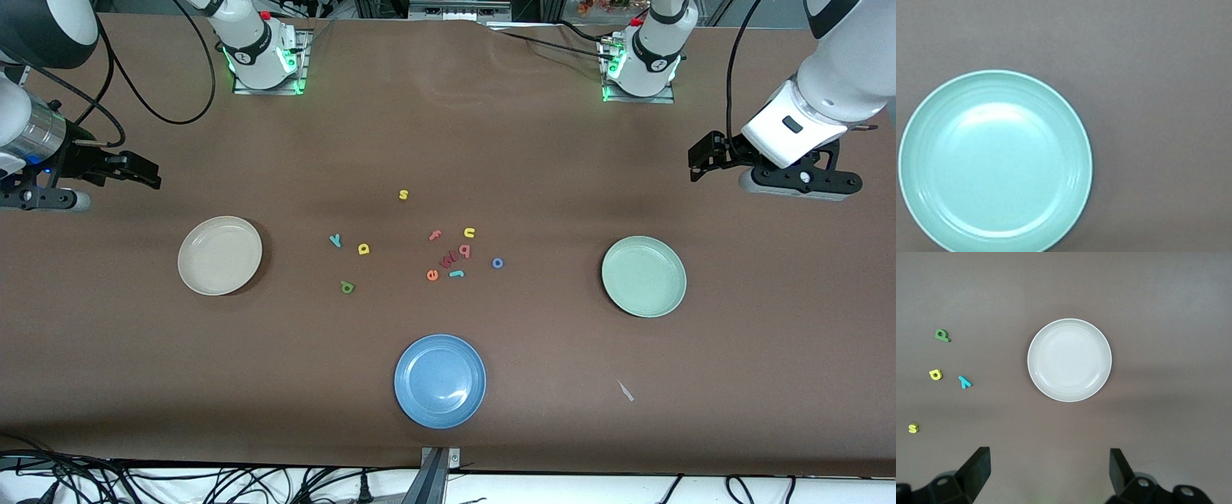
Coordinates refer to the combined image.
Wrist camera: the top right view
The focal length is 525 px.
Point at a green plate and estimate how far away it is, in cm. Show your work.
Pixel: (995, 167)
Edges: (898, 167), (1092, 167)
Size in the image = 1092 − 898 = 194 px
Real size ≈ 19.8 cm
Depth = focal length × real size / size in the image = 525 × 19.8 / 194 = 53.6 cm
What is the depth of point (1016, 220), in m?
0.557
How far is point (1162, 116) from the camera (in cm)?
55.0
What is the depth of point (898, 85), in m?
0.548
